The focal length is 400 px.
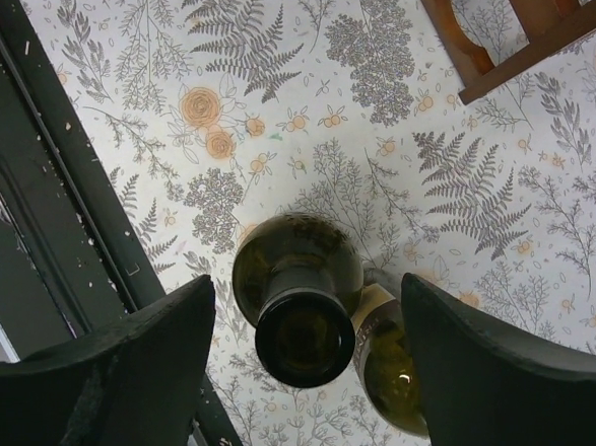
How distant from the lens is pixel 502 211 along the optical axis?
40.8 centimetres

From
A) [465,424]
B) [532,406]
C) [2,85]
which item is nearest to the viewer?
[532,406]

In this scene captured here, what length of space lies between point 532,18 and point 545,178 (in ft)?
0.630

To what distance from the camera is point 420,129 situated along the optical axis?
0.404m

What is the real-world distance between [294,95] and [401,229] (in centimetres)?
17.4

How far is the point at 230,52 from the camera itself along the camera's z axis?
40.0 centimetres

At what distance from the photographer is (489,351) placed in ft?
0.247

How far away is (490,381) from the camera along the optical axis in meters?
0.074

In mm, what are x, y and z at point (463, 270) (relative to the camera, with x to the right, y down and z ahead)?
(174, 49, 410)

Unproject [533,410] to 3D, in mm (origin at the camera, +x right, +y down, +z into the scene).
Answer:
(37, 29, 60)

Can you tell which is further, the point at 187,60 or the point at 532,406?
the point at 187,60

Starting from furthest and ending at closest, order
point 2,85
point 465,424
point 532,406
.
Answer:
point 2,85 > point 465,424 > point 532,406

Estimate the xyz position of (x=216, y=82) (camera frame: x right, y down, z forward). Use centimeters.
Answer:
(-8.0, -14.0, 40.1)

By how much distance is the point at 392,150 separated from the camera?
1.328 feet

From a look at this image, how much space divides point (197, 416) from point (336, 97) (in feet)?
1.218

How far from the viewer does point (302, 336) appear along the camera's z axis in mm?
115

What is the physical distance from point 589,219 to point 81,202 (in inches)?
20.81

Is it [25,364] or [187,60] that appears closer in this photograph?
[25,364]

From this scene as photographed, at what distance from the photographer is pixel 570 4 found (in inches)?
9.75

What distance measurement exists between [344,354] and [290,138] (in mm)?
314

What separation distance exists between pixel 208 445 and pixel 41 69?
430 mm

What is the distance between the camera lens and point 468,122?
1.327 feet
